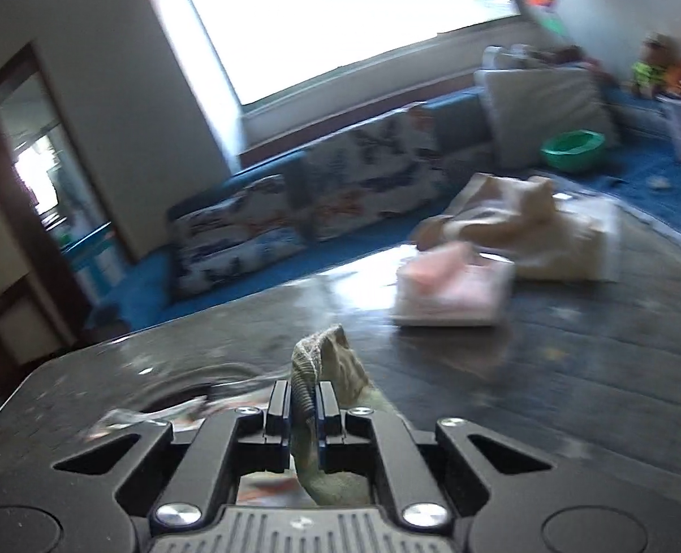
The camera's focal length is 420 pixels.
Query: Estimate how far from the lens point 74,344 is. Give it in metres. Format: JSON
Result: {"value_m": 2.55}
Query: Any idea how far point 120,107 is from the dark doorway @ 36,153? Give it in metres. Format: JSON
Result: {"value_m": 2.18}
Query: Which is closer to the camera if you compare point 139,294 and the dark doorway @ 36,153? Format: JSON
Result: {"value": "point 139,294"}
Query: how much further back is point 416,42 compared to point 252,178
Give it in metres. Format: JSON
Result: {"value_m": 0.45}
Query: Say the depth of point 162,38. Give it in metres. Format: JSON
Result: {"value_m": 1.77}
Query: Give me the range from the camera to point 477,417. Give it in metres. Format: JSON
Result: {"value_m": 0.30}
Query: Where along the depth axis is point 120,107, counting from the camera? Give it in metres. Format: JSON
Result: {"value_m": 1.90}
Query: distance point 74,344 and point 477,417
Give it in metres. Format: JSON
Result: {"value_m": 3.04}
